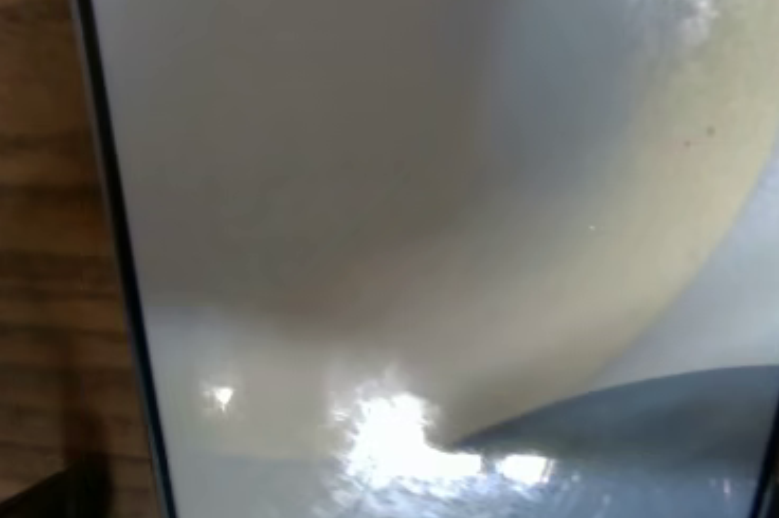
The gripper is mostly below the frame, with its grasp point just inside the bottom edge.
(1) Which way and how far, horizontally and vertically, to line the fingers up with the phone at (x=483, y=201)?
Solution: 7 mm to the right and 47 mm up
